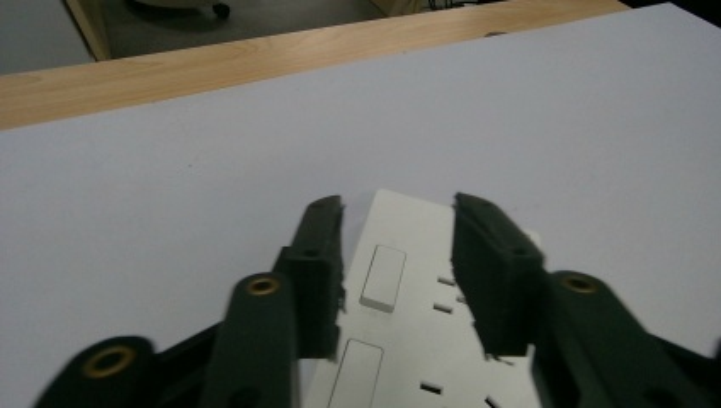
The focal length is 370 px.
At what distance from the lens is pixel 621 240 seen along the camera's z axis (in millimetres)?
217

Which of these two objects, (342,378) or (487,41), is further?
(487,41)

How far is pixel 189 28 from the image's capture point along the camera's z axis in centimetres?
148.1

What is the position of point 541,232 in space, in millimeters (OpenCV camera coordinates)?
(105, 16, 215)

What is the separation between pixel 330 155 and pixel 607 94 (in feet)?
0.830

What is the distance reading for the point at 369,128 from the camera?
0.839ft

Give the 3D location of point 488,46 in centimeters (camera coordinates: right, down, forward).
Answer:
(12.0, -14.8, 34.6)

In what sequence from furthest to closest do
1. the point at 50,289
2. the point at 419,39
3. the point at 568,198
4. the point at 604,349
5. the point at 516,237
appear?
the point at 419,39, the point at 568,198, the point at 50,289, the point at 516,237, the point at 604,349

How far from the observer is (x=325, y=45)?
0.357 meters

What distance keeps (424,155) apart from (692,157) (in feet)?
0.681

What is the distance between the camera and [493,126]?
27.2 centimetres

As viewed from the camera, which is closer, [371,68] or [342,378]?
[342,378]

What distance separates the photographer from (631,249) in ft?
0.702

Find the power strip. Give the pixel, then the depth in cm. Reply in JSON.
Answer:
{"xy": [407, 298], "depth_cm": 15.4}

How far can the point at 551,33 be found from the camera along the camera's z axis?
0.378 metres

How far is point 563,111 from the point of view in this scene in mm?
293

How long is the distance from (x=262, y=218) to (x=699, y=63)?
45.1 centimetres

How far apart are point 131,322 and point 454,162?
199 millimetres
